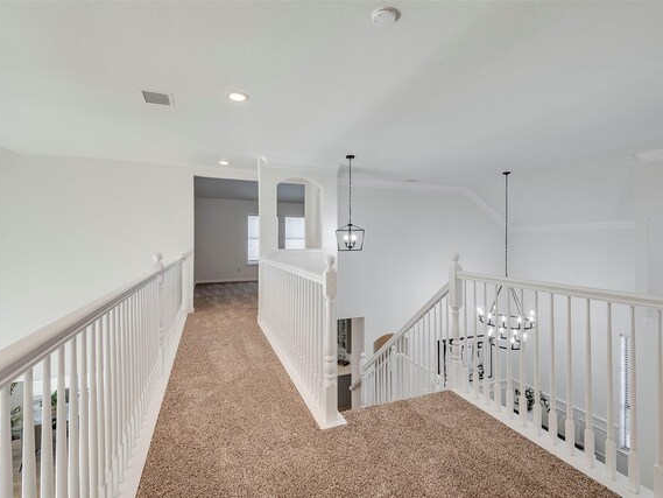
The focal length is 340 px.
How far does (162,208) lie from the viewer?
5325 mm

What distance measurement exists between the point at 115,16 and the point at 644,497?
358 centimetres

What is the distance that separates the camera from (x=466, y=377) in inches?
104

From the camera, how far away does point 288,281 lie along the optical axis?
3.15 m

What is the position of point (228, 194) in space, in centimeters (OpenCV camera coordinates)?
(-256, -137, 854)

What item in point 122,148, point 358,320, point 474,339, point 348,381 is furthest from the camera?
point 348,381

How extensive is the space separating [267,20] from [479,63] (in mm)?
1430

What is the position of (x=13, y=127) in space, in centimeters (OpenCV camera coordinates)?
(-333, -127, 368)

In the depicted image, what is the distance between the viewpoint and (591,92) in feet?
8.69

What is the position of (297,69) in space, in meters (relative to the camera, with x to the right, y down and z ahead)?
(-0.24, -1.27, 2.38)

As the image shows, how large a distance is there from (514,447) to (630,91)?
2.87 meters

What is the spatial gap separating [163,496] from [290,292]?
67.3 inches

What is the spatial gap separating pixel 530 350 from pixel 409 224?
3.72 meters

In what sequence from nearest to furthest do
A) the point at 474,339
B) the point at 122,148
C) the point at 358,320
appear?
the point at 474,339, the point at 122,148, the point at 358,320

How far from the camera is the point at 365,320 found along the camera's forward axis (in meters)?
6.83

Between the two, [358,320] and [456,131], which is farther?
[358,320]

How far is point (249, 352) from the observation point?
3.52m

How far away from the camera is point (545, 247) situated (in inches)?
280

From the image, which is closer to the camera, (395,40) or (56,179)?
(395,40)

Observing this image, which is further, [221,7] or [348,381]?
[348,381]

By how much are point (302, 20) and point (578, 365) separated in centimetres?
726

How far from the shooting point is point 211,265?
9207mm

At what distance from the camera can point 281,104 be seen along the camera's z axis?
9.80 ft
